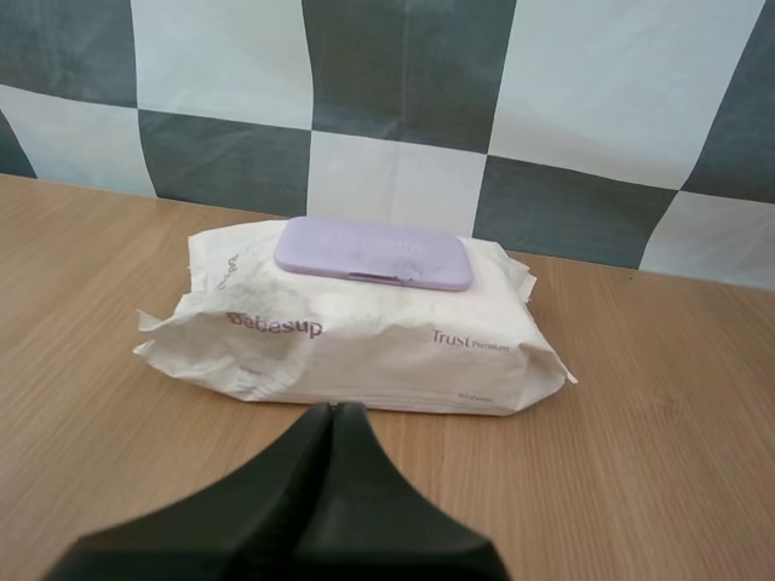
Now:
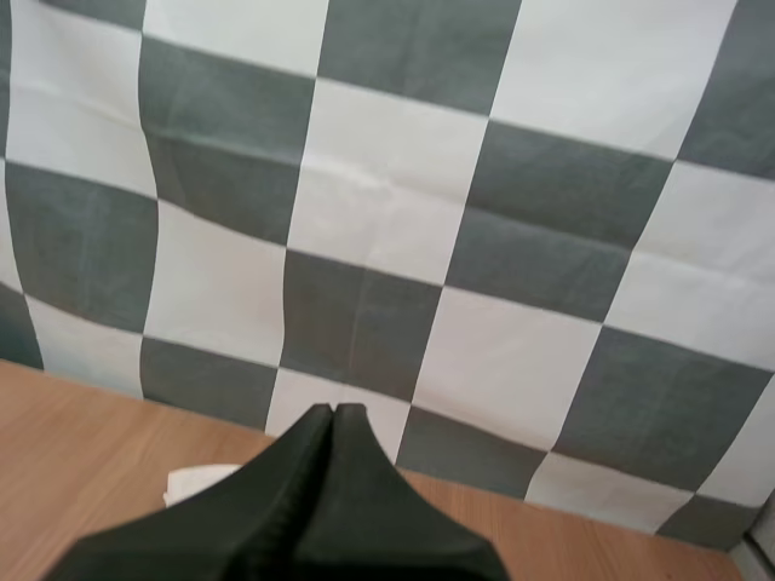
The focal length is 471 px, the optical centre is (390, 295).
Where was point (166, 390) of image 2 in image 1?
[181, 181]
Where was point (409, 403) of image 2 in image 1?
[485, 153]
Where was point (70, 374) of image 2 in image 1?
[69, 181]
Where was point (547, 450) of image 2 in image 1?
[677, 190]
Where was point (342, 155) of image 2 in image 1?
out of view
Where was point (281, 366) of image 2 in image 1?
[315, 128]
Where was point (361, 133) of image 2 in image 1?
out of view
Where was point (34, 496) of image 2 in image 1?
[35, 282]
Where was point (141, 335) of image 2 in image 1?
[135, 110]
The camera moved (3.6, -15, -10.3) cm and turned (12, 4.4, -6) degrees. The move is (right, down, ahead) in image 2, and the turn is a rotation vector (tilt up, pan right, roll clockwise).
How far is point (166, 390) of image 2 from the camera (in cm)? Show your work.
Match in image 1: (181, 181)
Lens distortion: small
Corrected for the turn = (181, 181) rotated by (-12, -4.4, 6) degrees = (152, 256)
Parallax in y = 256 - 390 = -134 px
Pixels from centre = 256 - 295 = -39 px
Depth = (focal length * move down - pixels from centre * move ahead) / parallax = (471 * (-15) - (-39) * (-10.3)) / (-134) = (-7065 - 401.7) / (-134) = -7466.7 / (-134) = 55.7 cm
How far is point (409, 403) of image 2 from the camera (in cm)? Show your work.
Match in image 1: (485, 153)
Lens distortion: small
Corrected for the turn = (485, 153) rotated by (-12, -4.4, 6) degrees = (454, 265)
Parallax in y = 265 - 403 = -138 px
Pixels from centre = 265 - 295 = -30 px
Depth = (focal length * move down - pixels from centre * move ahead) / parallax = (471 * (-15) - (-30) * (-10.3)) / (-138) = (-7065 - 309) / (-138) = -7374 / (-138) = 53.4 cm
